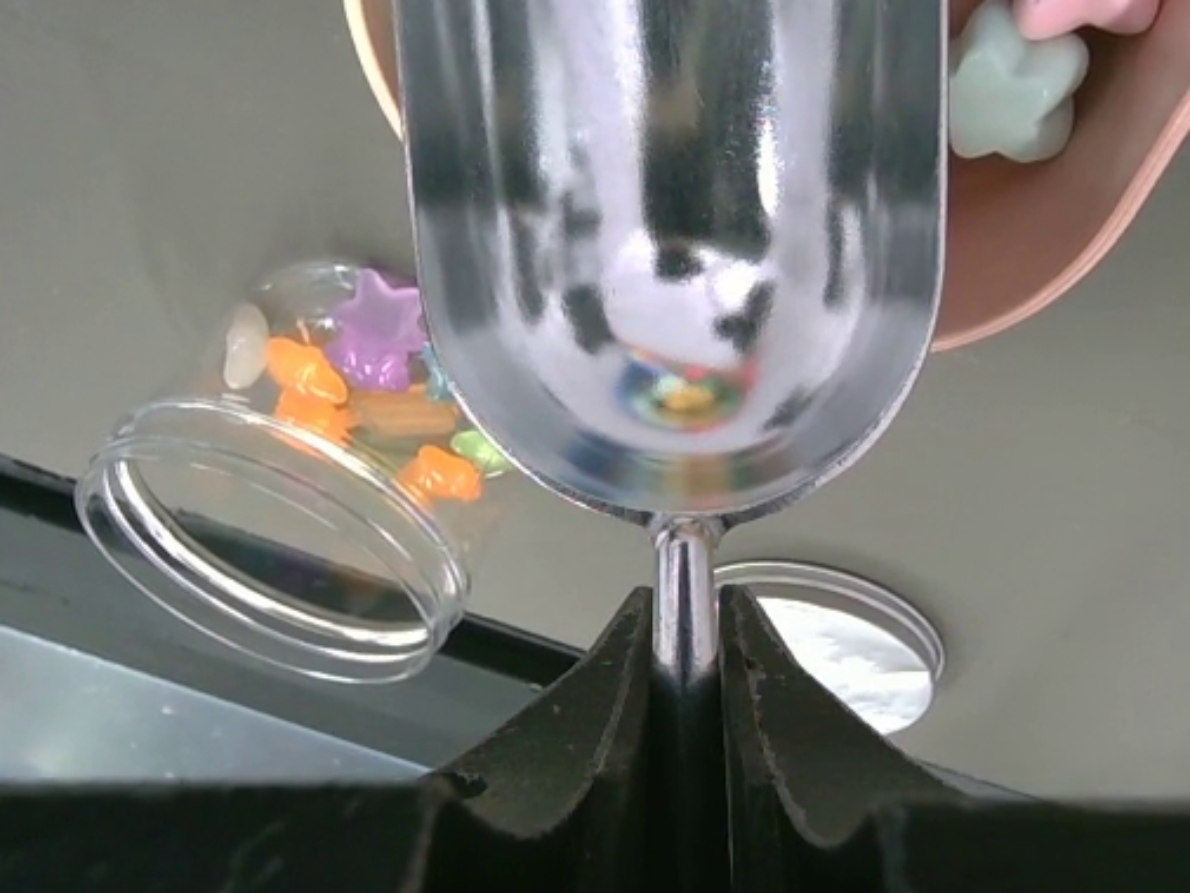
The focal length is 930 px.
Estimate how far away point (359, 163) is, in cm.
18.9
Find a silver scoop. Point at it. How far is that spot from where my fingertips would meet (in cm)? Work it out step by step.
Where the fingertips would meet: at (695, 600), depth ≈ 14.9 cm
Silver scoop: at (675, 102), depth ≈ 9.3 cm
Ahead = object depth − fingertip depth = 9.3 − 14.9 = -5.6 cm
Right of the fingertips ≈ -0.1 cm
Down from the fingertips ≈ -5.8 cm
Total distance = √(ahead² + right² + down²) = √((-5.6)² + (-0.1)² + (-5.8)²) = 8.1 cm
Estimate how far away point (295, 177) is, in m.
0.195
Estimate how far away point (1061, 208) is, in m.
0.126
